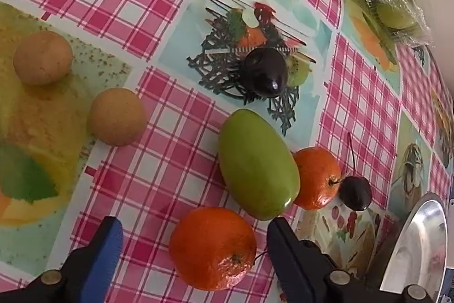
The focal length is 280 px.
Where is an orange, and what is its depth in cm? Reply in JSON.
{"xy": [212, 244], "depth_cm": 11.3}
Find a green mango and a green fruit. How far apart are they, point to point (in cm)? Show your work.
Green mango: at (259, 169), depth ≈ 12.7 cm
Green fruit: at (299, 69), depth ≈ 18.6 cm
Offset in the image plane ≈ 8.1 cm
Depth offset = 18.6 − 12.7 = 5.9 cm
Distance = √(offset in the image plane² + depth offset²) = √(8.1² + 5.9²) = 10.0 cm
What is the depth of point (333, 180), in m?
0.149
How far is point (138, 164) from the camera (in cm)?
13.6
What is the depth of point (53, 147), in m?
0.119
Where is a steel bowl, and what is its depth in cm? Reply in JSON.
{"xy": [412, 258], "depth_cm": 25.3}
